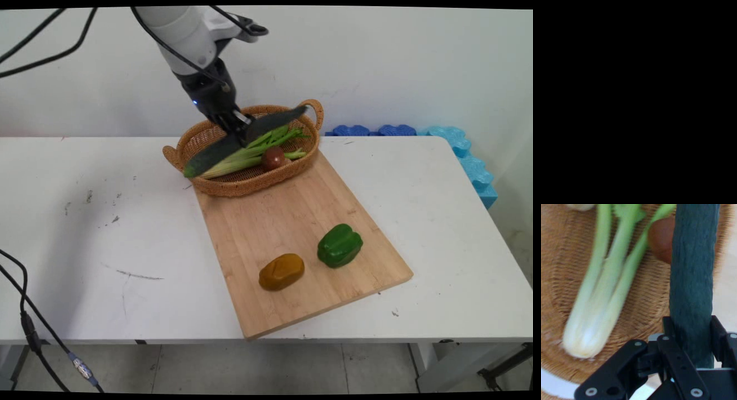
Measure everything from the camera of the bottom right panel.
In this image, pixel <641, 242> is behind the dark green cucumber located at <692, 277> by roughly 18.0 cm.
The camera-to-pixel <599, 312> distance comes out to 32.7 cm.
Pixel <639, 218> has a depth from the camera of 36.1 cm.
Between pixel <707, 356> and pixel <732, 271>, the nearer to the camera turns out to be pixel <707, 356>.
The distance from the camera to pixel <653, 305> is 36.5 cm.
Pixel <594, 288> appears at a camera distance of 33.2 cm.
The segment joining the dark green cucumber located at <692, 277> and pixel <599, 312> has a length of 18.3 cm.
